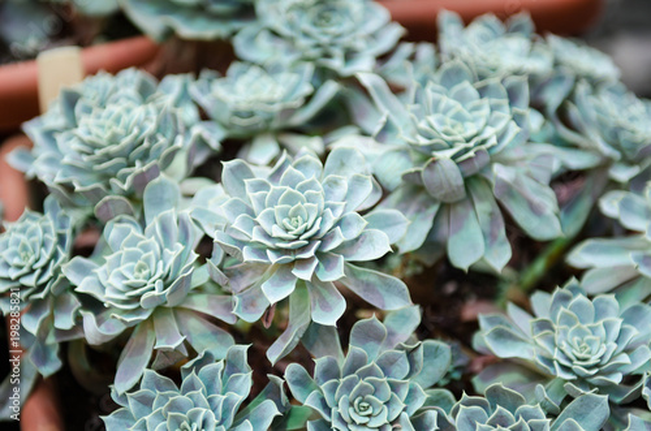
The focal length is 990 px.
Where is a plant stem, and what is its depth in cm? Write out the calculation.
Pixel: (535, 270)
Endpoints: (499, 304), (573, 237)
Size in pixels = √((573 − 499)² + (304 − 237)²) = 100 px
Real size ≈ 6.0 cm
Distance = focal length × real size / size in pixels = 990 × 6.0 / 100 = 59.4 cm
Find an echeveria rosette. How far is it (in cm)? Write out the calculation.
Pixel: (150, 287)
Endpoints: (147, 185), (160, 360)
Size in pixels = √((160 − 147)² + (360 − 185)²) = 175 px
Real size ≈ 8.7 cm
Distance = focal length × real size / size in pixels = 990 × 8.7 / 175 = 49.2 cm
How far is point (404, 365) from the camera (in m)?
0.482
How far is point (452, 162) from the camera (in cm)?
50.7
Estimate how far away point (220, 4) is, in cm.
63.8
